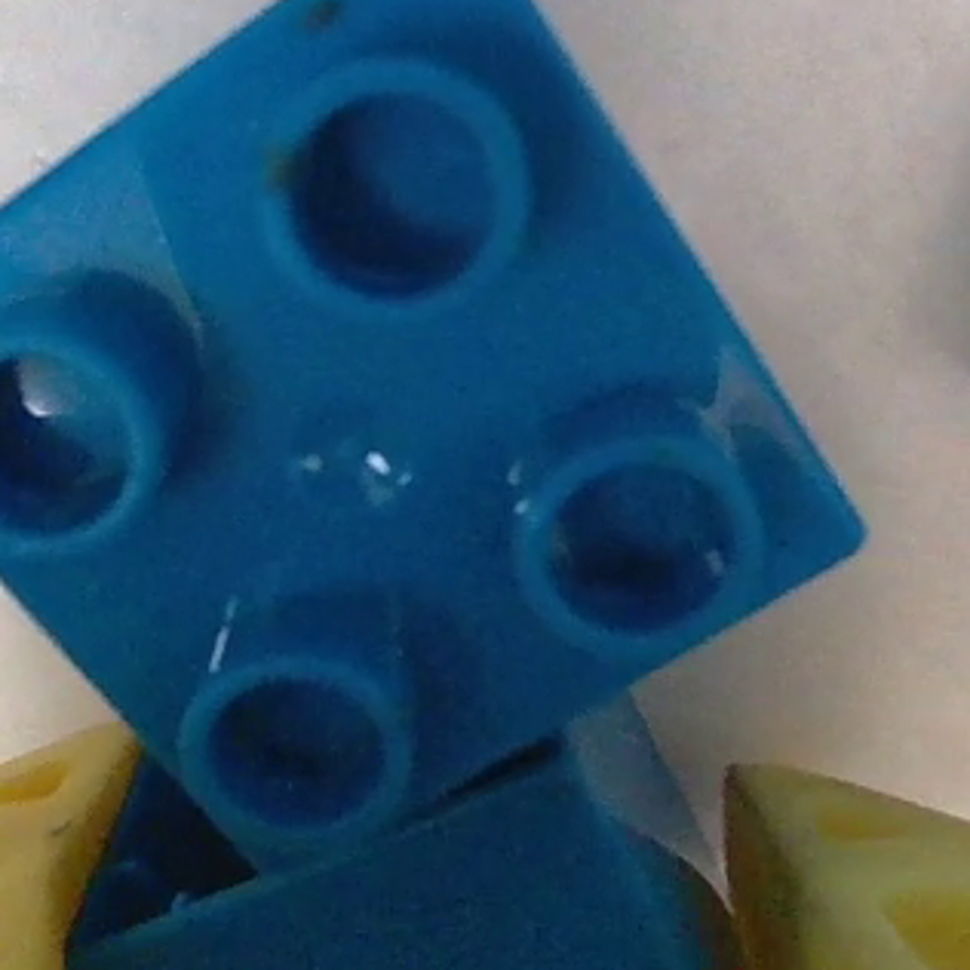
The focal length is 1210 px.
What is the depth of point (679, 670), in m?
0.095
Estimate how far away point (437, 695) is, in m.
0.059
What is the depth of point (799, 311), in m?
0.086
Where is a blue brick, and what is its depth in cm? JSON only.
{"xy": [504, 959], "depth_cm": 6.4}
